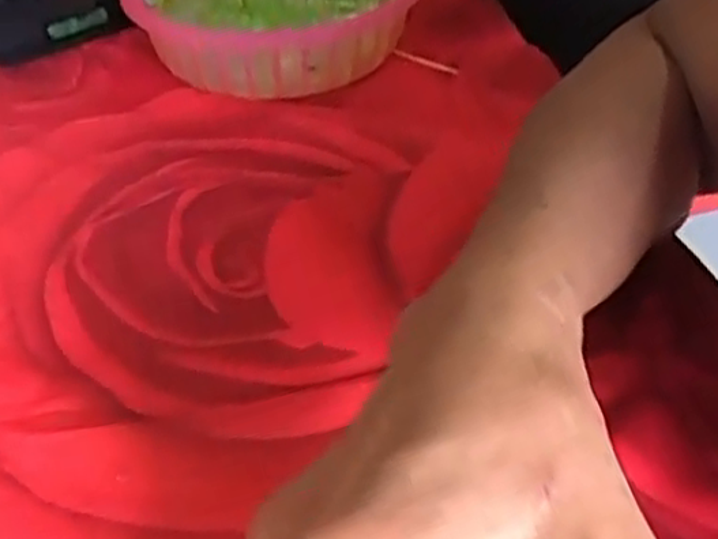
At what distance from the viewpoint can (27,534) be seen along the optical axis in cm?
27.6

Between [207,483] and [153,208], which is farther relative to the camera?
[153,208]

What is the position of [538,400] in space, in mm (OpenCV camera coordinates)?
(40, 30, 201)

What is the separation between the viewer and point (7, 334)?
1.158ft

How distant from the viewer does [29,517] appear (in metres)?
0.28

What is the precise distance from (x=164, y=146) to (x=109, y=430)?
0.18m

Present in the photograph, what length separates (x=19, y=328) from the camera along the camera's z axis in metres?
0.36

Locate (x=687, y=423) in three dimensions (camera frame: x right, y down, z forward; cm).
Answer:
(11.3, 5.3, 30.9)

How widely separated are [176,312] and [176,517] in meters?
0.10

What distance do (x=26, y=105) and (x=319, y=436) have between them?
28.1 cm

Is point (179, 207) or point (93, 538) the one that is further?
point (179, 207)

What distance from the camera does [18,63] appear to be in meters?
0.53

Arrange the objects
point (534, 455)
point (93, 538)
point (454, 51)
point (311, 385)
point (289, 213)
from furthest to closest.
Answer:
1. point (454, 51)
2. point (289, 213)
3. point (311, 385)
4. point (93, 538)
5. point (534, 455)

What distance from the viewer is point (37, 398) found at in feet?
1.06

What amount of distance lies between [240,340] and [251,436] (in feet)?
0.16

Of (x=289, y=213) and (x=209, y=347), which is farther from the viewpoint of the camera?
(x=289, y=213)

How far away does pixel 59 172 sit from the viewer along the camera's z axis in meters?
0.44

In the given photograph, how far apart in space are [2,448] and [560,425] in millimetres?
199

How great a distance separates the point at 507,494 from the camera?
188 mm

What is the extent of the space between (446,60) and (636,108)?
0.19 m

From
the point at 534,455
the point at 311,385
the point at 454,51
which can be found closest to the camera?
the point at 534,455

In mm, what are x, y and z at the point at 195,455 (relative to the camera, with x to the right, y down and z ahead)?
(-56, 64, 301)

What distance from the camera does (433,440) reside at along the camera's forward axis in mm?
194
